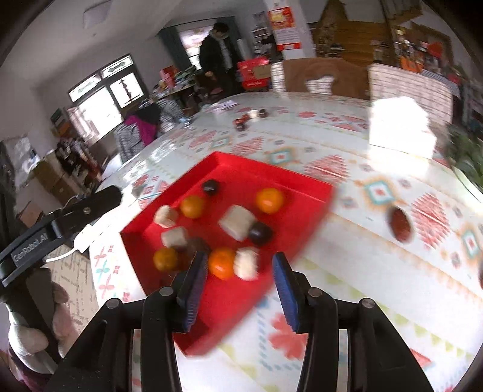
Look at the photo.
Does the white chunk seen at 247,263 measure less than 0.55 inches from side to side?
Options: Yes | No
No

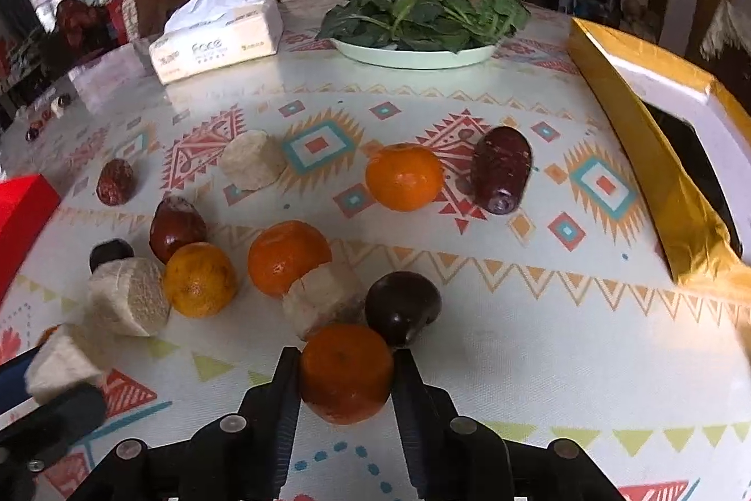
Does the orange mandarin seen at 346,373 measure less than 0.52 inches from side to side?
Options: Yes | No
No

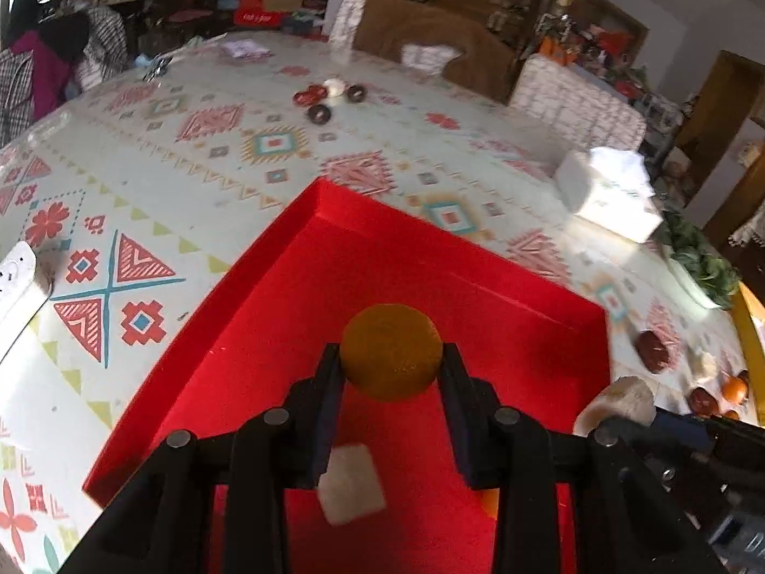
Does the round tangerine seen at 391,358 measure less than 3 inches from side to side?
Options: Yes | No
Yes

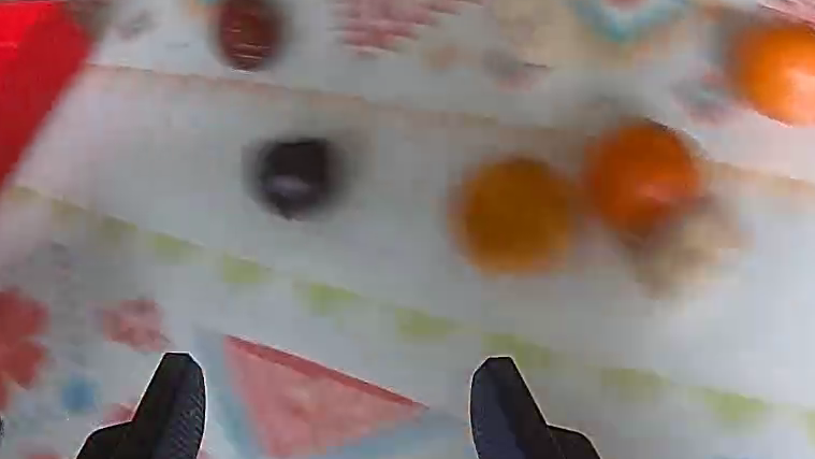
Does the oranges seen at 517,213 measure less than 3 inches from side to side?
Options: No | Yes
Yes

